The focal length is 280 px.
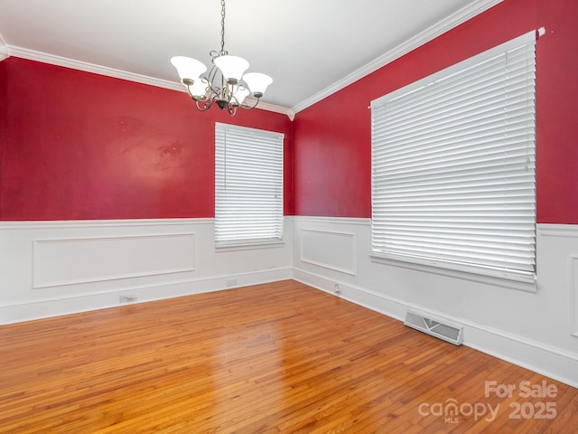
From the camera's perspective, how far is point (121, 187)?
3.56 meters

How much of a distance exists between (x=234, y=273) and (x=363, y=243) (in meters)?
2.04

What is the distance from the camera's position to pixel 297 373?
2.07 meters

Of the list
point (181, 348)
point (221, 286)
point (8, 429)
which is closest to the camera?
point (8, 429)

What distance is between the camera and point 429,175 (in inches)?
110

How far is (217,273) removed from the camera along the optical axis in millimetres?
4219

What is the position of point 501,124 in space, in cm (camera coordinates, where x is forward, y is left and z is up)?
(226, -170, 74)

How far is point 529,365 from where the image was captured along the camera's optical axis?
2111 millimetres

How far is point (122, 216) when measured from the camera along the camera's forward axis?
3582mm

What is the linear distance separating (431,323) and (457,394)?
938 millimetres

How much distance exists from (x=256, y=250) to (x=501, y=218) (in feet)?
10.7

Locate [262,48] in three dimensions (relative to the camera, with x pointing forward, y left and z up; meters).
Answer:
(3.00, 0.28, 1.79)

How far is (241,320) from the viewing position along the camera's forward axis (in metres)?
3.09

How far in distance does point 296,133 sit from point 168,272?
297 cm

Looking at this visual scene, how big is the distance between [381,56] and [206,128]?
8.18 feet

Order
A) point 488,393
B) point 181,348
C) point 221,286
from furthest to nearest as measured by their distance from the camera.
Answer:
point 221,286, point 181,348, point 488,393

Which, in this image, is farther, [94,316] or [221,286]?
[221,286]

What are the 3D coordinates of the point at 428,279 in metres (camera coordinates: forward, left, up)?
(2.81, -1.39, -0.63)

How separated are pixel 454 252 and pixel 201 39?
320cm

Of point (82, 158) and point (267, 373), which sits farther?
point (82, 158)

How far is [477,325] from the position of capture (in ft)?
7.97

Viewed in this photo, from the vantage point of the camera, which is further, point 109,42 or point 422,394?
point 109,42

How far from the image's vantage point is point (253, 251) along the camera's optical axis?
4547mm
